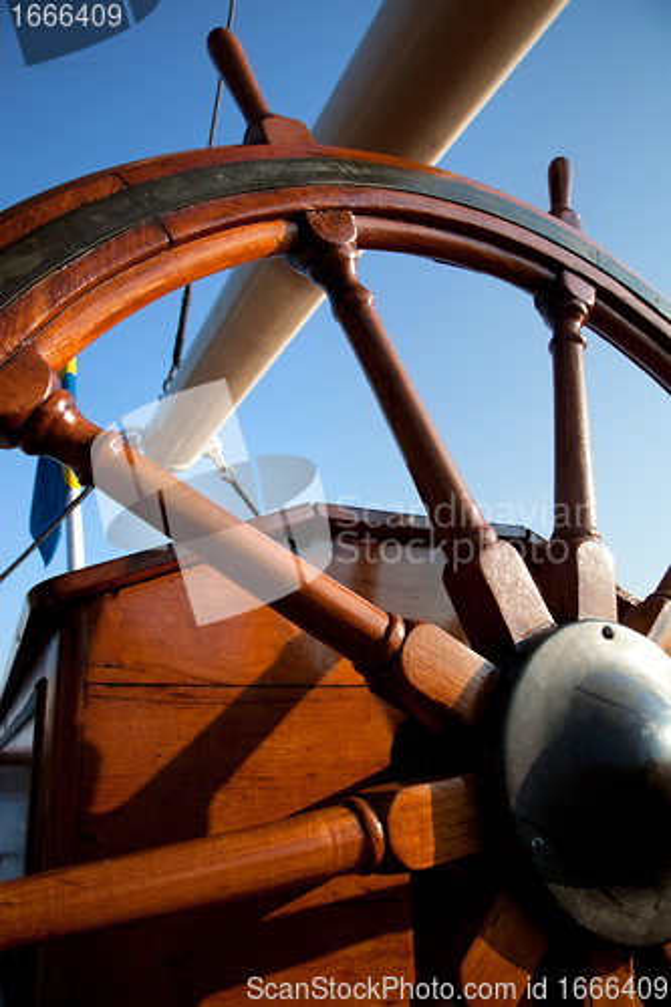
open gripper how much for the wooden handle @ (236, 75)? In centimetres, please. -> 3.2 cm
